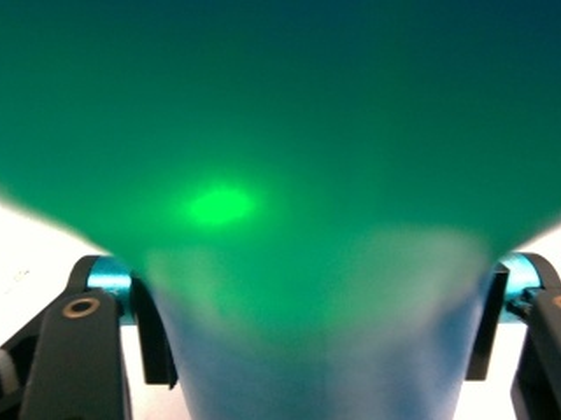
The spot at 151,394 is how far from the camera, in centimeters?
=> 14.2
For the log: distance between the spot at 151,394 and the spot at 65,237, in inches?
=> 4.3
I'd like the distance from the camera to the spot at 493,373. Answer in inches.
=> 5.6
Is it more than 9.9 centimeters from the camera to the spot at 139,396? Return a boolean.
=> true
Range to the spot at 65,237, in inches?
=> 8.1
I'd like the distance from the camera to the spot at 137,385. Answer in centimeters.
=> 14.4
